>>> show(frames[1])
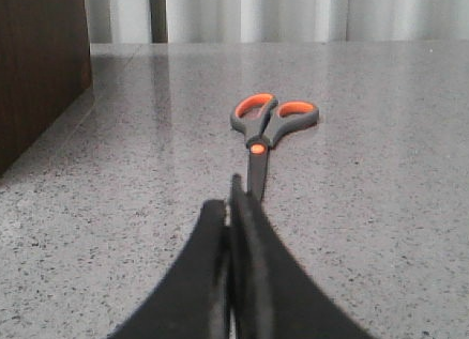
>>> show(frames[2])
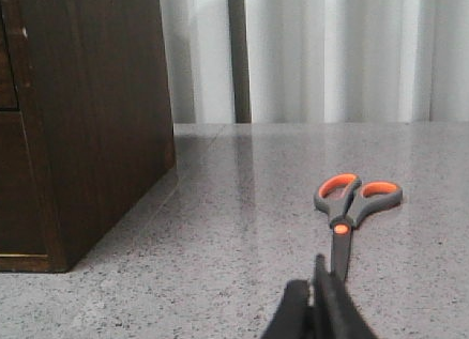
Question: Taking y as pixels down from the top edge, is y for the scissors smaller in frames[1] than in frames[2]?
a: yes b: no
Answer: a: yes

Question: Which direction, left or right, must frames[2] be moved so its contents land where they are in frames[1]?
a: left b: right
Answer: a: left

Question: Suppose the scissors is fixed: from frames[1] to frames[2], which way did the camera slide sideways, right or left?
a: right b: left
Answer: b: left

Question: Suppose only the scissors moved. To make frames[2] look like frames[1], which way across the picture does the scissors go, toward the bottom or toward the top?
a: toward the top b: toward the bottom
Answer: a: toward the top

